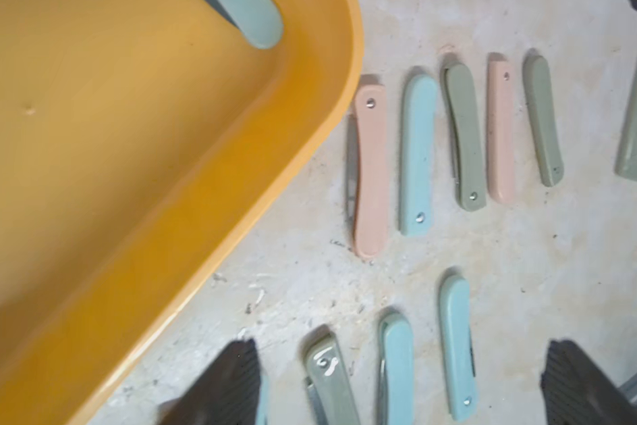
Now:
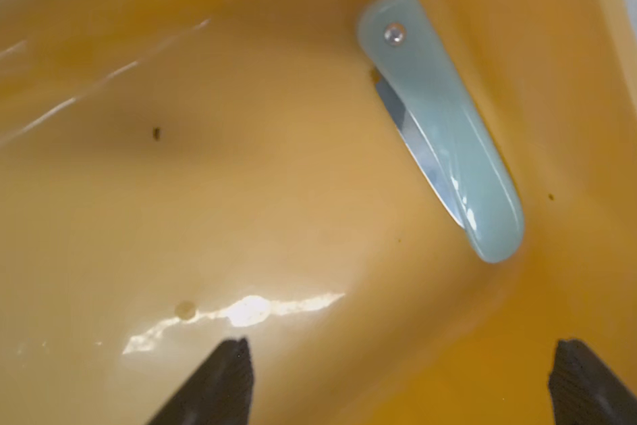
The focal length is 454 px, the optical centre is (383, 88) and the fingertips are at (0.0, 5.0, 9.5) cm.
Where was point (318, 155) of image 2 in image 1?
out of view
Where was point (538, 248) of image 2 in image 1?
[296, 31]
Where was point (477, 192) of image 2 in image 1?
out of view
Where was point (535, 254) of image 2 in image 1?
[296, 37]
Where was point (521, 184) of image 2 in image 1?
out of view
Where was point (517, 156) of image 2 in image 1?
out of view
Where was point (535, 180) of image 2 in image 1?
out of view
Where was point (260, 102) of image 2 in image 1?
out of view
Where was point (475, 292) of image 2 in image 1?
[267, 76]
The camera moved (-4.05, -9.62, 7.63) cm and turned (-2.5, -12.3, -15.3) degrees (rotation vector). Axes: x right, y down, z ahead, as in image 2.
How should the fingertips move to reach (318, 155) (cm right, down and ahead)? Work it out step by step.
In image 1: out of view, so can't triangulate
Depth ≈ 14.1 cm
Right of the camera ≈ -2.0 cm
Down from the camera ≈ 1.9 cm
Offset = (right, down, depth) - fingertips = (-2.0, 1.9, 14.1) - (0.0, 5.0, 9.5) = (-2.0, -3.1, 4.6) cm
Is that point where the fingertips would close? no
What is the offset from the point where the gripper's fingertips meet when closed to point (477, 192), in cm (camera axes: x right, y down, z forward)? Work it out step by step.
In image 1: out of view, so can't triangulate
Depth ≈ 15.6 cm
Right of the camera ≈ 3.2 cm
Down from the camera ≈ 3.3 cm
Offset = (right, down, depth) - fingertips = (3.2, 3.3, 15.6) - (0.0, 5.0, 9.5) = (3.2, -1.7, 6.1) cm
Is that point where the fingertips would close? no
